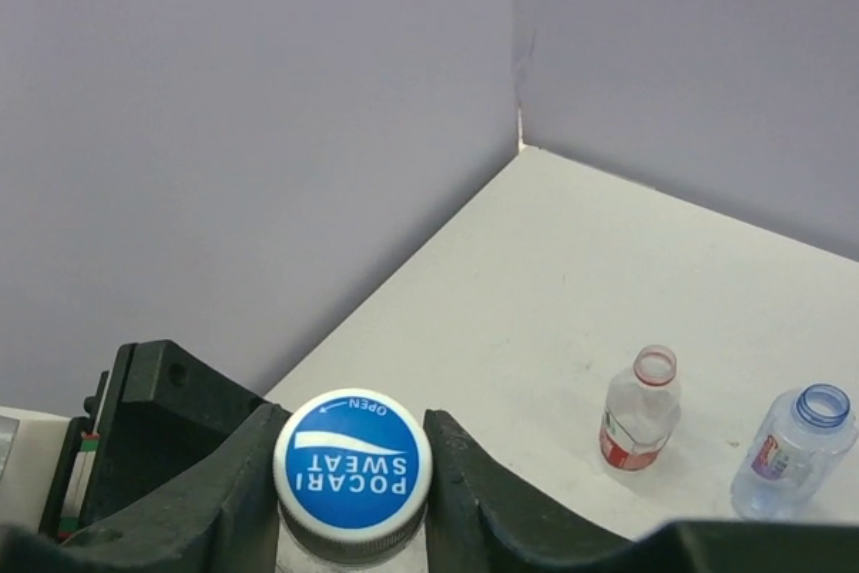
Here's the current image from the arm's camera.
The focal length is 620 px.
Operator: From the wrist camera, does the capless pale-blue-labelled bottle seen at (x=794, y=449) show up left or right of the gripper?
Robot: Right
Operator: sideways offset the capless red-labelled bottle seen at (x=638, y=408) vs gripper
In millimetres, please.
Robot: 236 mm right
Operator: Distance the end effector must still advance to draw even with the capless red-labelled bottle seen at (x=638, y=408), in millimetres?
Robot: 210 mm
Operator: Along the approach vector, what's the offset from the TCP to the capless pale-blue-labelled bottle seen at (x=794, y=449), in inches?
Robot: 5.7 in
